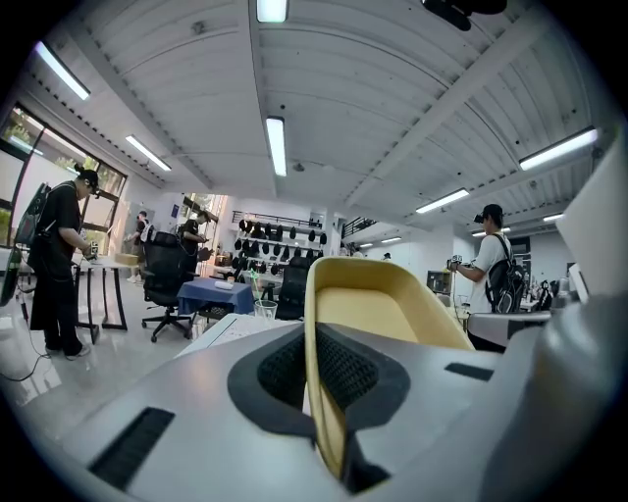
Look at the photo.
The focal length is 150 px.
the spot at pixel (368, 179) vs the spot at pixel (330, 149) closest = the spot at pixel (330, 149)
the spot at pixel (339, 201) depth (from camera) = 4.1 metres
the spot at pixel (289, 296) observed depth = 2.1 metres
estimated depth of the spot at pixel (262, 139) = 2.0 metres
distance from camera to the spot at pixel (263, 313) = 0.5 metres
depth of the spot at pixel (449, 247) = 3.5 metres
